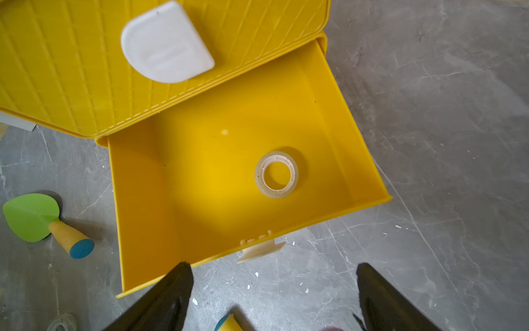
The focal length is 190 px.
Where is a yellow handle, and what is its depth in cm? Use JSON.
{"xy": [78, 245], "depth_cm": 25.2}
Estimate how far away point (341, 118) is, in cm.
14.0
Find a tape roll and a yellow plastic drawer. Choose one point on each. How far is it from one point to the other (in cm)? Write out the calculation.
Tape roll: at (276, 156), depth ≈ 17.7 cm
Yellow plastic drawer: at (191, 203), depth ≈ 19.0 cm
Offset in the image plane ≈ 9.7 cm
Depth offset = 19.0 − 17.7 = 1.3 cm
Distance = √(offset in the image plane² + depth offset²) = √(9.7² + 1.3²) = 9.8 cm
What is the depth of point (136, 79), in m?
0.110
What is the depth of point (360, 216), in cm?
23.3
